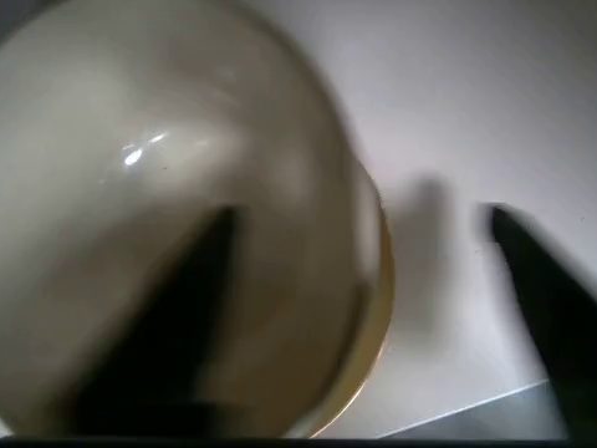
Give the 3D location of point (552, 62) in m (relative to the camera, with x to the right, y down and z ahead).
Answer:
(0.090, -0.057, 0.136)

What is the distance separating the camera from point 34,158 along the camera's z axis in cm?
14.6

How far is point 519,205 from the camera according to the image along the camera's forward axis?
13.9 cm

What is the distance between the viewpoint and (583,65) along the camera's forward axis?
13.3cm

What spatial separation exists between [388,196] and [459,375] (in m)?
0.072

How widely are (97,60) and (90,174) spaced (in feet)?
0.139

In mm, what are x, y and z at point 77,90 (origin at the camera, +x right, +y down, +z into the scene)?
(-70, -43, 137)

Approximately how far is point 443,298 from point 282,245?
6.2 centimetres

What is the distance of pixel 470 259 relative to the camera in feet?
0.469

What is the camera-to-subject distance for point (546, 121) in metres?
0.136

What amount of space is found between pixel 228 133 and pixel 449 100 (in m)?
0.081

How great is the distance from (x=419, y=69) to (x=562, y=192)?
6.8 cm

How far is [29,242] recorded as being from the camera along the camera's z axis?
14.7cm

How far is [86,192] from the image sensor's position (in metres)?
0.155

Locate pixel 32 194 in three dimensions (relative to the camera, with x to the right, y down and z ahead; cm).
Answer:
(-9.1, -1.0, 14.8)

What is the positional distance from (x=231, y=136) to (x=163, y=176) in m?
0.031

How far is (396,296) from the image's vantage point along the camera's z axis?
0.500 feet

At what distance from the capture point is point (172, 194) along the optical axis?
0.155 metres
